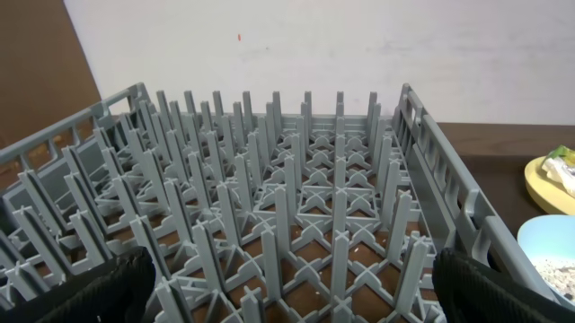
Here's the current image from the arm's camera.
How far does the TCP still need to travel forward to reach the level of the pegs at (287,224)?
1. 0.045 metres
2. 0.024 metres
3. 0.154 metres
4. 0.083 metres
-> 3
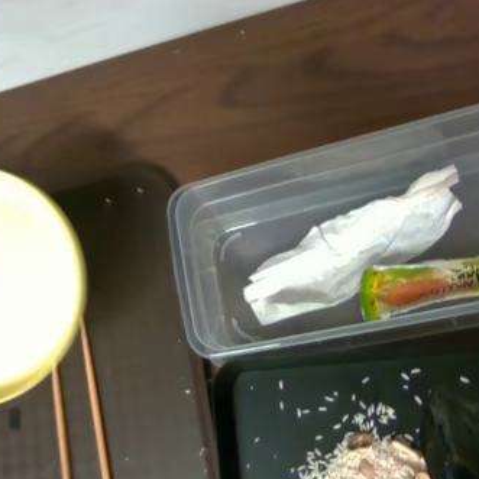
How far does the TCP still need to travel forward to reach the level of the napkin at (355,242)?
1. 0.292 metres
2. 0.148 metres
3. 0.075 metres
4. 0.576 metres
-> 1
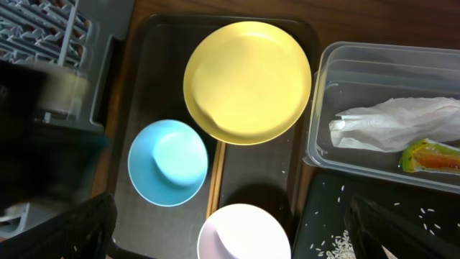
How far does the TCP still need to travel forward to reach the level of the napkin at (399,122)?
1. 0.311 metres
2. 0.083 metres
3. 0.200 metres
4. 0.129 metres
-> 3
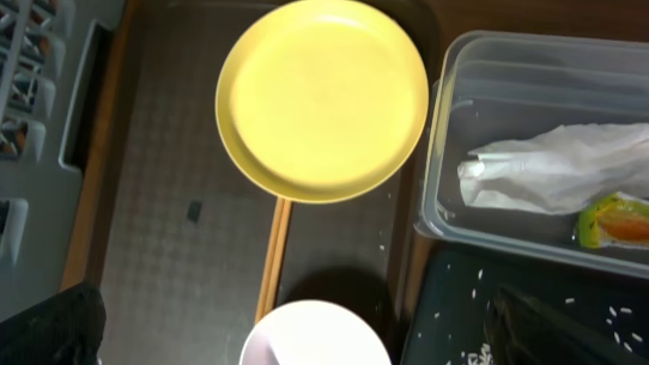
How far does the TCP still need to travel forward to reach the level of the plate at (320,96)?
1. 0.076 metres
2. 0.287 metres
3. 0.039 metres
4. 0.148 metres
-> 2
